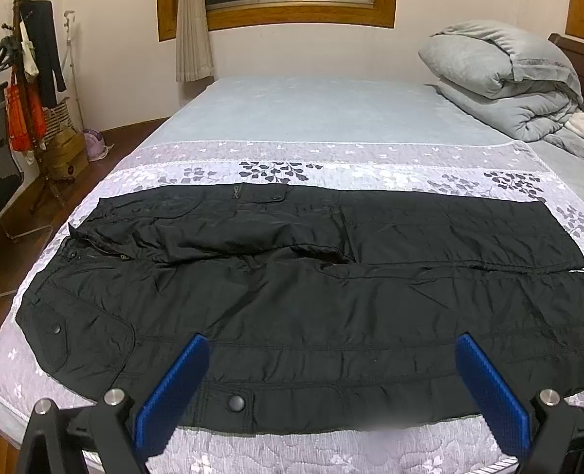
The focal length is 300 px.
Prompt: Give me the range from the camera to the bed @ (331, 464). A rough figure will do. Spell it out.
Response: twenty-two centimetres

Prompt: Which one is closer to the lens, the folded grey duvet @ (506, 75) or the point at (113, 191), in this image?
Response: the point at (113, 191)

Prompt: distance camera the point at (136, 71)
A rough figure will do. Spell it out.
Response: one hundred ninety-five centimetres

